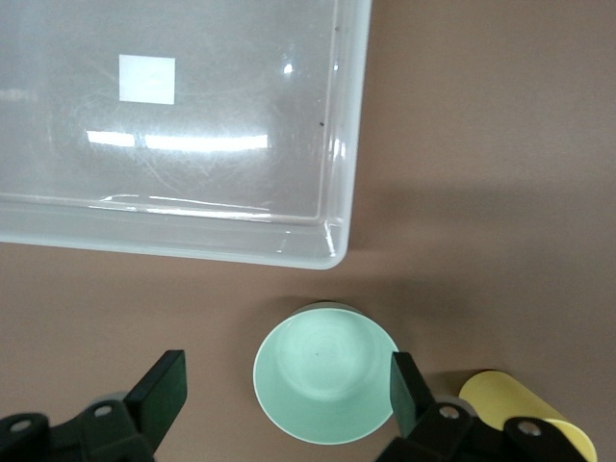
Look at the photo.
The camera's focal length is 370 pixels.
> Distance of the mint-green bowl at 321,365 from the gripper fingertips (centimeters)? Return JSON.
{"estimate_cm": 18}
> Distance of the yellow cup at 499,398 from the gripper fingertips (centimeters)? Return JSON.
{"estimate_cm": 21}
